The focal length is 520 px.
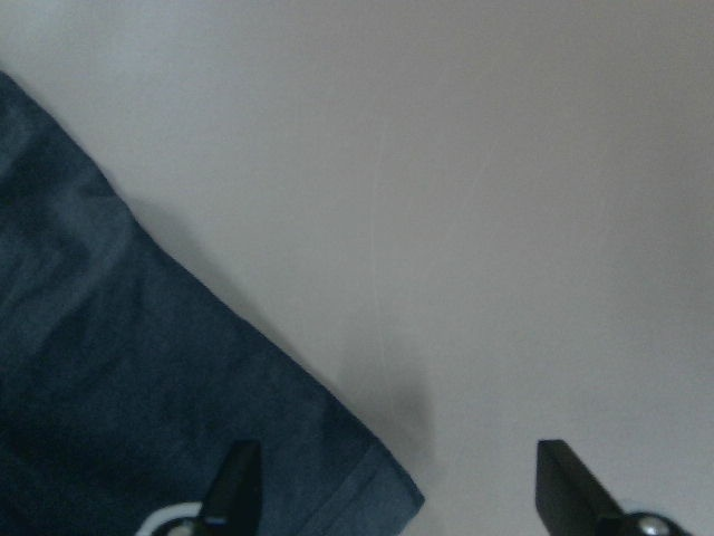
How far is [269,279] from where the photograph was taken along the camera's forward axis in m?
0.198

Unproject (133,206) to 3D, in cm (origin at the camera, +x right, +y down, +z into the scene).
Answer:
(-9.1, -2.4, 21.0)

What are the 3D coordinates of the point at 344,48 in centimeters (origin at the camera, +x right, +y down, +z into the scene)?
(-0.7, -10.0, 23.8)

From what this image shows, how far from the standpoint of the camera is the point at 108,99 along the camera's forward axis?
0.226 meters

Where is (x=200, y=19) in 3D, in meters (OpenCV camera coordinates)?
(-0.074, -0.115, 0.240)

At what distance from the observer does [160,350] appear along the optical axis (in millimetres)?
188

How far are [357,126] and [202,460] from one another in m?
0.145

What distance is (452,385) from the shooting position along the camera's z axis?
0.186m

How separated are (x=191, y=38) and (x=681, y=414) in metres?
0.254

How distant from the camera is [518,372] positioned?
18.8 cm

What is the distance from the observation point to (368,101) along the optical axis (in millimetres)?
228

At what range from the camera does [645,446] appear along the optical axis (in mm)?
179

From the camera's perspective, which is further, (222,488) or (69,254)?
(69,254)

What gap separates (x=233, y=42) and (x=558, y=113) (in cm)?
15.0

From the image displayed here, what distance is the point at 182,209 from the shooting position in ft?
0.684

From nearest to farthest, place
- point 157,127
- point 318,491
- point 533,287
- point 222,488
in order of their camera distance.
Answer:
point 222,488 → point 318,491 → point 533,287 → point 157,127

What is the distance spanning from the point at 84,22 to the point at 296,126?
0.113 meters

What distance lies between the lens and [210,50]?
0.235 meters

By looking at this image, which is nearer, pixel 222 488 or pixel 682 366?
pixel 222 488

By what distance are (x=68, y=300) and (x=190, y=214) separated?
5.5cm

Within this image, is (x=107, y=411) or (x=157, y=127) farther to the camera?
(x=157, y=127)

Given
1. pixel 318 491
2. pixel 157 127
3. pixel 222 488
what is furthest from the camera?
pixel 157 127

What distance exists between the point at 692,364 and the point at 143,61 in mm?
258
